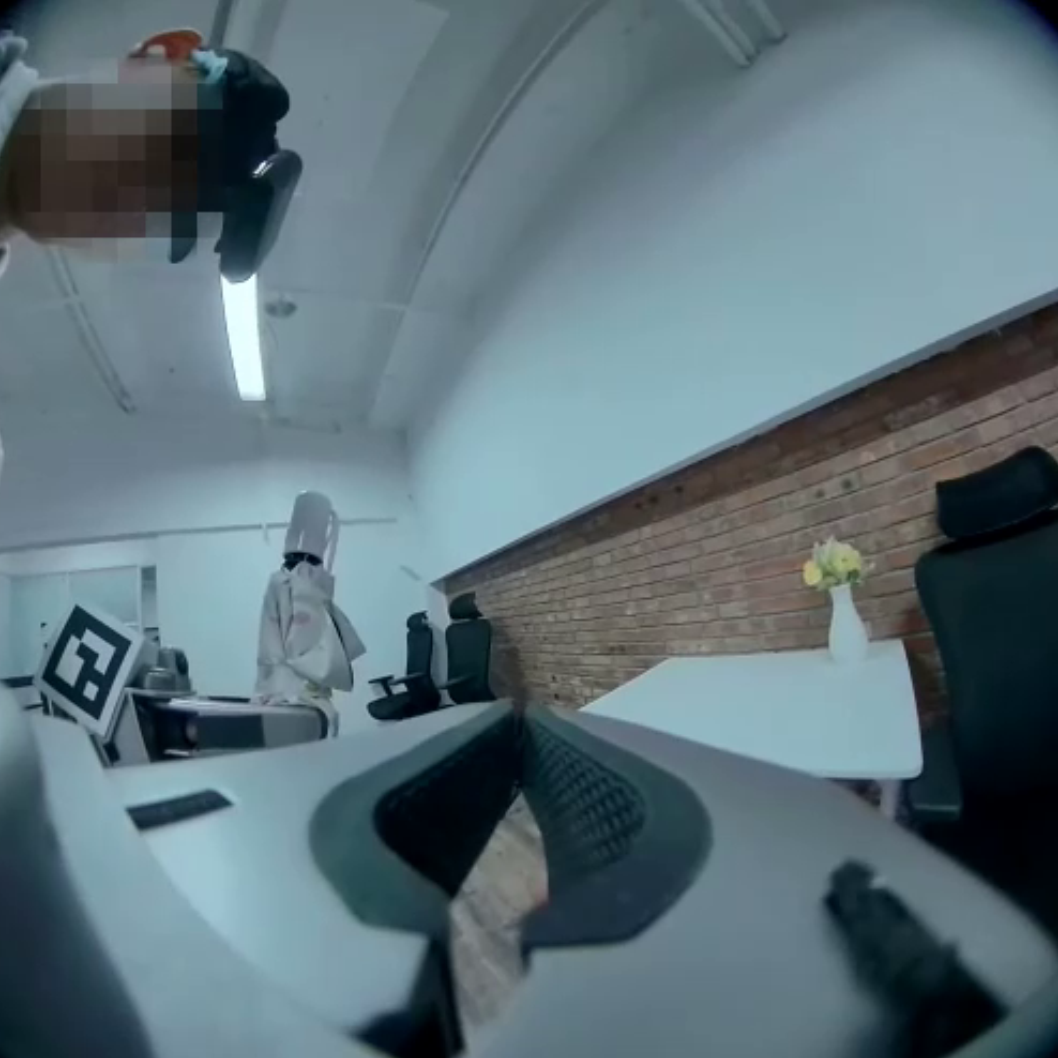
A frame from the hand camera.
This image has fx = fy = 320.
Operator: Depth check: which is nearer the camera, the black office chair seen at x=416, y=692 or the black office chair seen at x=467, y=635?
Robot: The black office chair seen at x=467, y=635.
